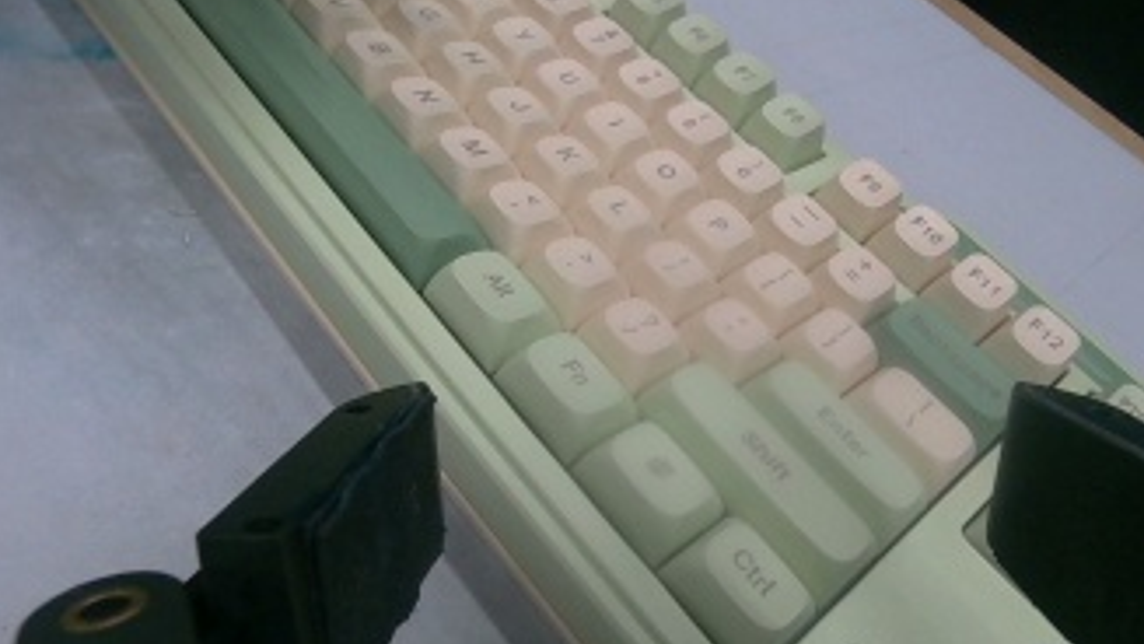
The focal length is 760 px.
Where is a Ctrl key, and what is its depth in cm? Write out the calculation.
Pixel: (746, 603)
Endpoints: (702, 629), (782, 561)
Size in pixels = sqrt((782 - 702)^2 + (629 - 561)^2) = 105 px
Physical size ≈ 1.7 cm
Depth = focal length * physical size / size in pixels = 760 * 1.7 / 105 = 12.3 cm
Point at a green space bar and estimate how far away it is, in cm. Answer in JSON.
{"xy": [418, 222], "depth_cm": 14.8}
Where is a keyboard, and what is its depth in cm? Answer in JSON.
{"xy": [722, 344], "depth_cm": 15.3}
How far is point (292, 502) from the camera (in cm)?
6.7
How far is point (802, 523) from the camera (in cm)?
13.3
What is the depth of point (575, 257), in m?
0.15
